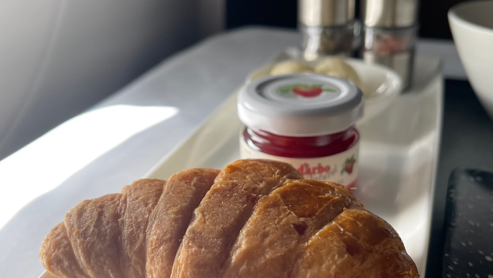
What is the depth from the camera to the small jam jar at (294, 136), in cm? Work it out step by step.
Edge pixels: (237, 110), (363, 110)
Real size across the line of sight ~ 4.3 cm
Size in pixels = 363 - 237 = 126 px
Focal length ~ 530 px
Depth = focal length * real size / size in pixels = 530 * 4.3 / 126 = 18.1 cm
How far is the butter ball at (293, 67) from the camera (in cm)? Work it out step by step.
Edge pixels: (270, 70), (312, 66)
Real size across the line of sight ~ 2.0 cm
Size in pixels = sqrt((312 - 270)**2 + (70 - 66)**2) = 42 px
Depth = focal length * real size / size in pixels = 530 * 2.0 / 42 = 25.2 cm
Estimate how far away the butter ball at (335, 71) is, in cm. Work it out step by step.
Edge pixels: (313, 68), (362, 85)
Real size across the line of sight ~ 2.4 cm
Size in pixels = sqrt((362 - 313)**2 + (85 - 68)**2) = 52 px
Depth = focal length * real size / size in pixels = 530 * 2.4 / 52 = 24.5 cm
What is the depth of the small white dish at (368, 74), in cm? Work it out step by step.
Edge pixels: (269, 60), (390, 104)
Real size across the line of sight ~ 6.2 cm
Size in pixels = sqrt((390 - 269)**2 + (104 - 60)**2) = 129 px
Depth = focal length * real size / size in pixels = 530 * 6.2 / 129 = 25.5 cm
